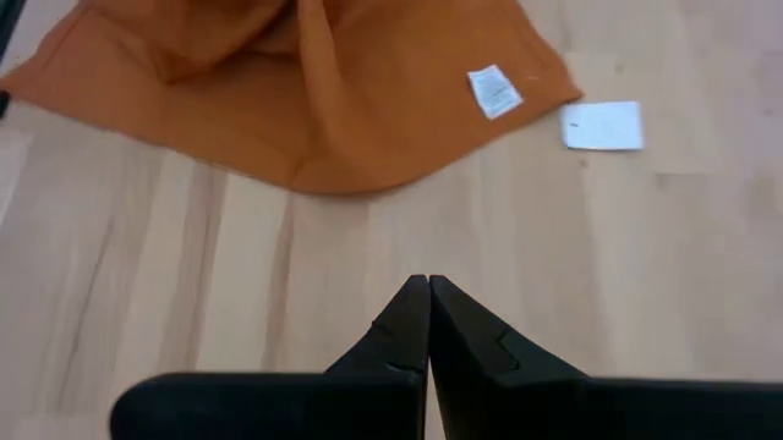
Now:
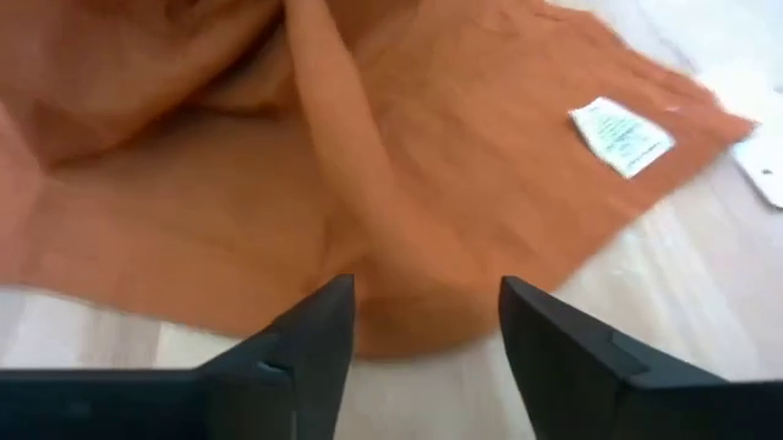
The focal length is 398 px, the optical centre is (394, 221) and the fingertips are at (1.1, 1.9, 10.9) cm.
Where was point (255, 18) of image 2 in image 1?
[281, 2]
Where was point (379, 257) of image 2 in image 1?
[331, 150]
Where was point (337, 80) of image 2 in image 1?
[320, 50]
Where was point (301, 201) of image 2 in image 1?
[302, 115]
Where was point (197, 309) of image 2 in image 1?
[244, 166]
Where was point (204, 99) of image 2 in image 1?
[253, 46]
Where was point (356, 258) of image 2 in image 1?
[321, 149]
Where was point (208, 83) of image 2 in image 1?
[254, 38]
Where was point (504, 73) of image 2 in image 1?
[438, 41]
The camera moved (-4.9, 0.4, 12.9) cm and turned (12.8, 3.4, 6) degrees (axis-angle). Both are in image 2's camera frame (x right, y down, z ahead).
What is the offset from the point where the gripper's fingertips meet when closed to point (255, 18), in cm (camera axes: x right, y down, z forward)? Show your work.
In image 1: (281, 2)
Lens distortion: small
Without the rotation = (281, 2) rotated by (-12.8, -3.4, -6) degrees = (250, 116)
Parallax in y = 116 − 18 = 98 px
Pixels from centre = 116 − 221 = -105 px
Depth = (focal length × move down − pixels from centre × move ahead) / parallax = (398 × 0.4 − (-105) × 12.9) / 98 = (159.2 − (-1354.5)) / 98 = 1513.7 / 98 = 15.4 cm
Right of the camera = (x − centre x) × depth / focal length = (255 − 394) × 15.4 / 398 = -5.4 cm
Down from the camera = (y − centre y) × depth / focal length = (18 − 221) × 15.4 / 398 = -7.9 cm
Offset = (right, down, depth) − fingertips = (-5.4, -7.9, 15.4) − (1.1, 1.9, 10.9) = (-6.5, -9.8, 4.5) cm
Would the fingertips close on that exact spot? no
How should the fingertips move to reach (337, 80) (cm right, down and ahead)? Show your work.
In image 1: (320, 50)
Lens distortion: small
Without the rotation = (320, 50) rotated by (-12.8, -3.4, -6) degrees = (289, 155)
Parallax in y = 155 − 80 = 75 px
Pixels from centre = 155 − 221 = -66 px
Depth = (focal length × move down − pixels from centre × move ahead) / parallax = (398 × 0.4 − (-66) × 12.9) / 75 = (159.2 − (-851.4)) / 75 = 1010.6 / 75 = 13.5 cm
Right of the camera = (x − centre x) × depth / focal length = (337 − 394) × 13.5 / 398 = -1.9 cm
Down from the camera = (y − centre y) × depth / focal length = (80 − 221) × 13.5 / 398 = -4.8 cm
Offset = (right, down, depth) − fingertips = (-1.9, -4.8, 13.5) − (1.1, 1.9, 10.9) = (-3.0, -6.7, 2.6) cm
Would the fingertips close on that exact spot? no
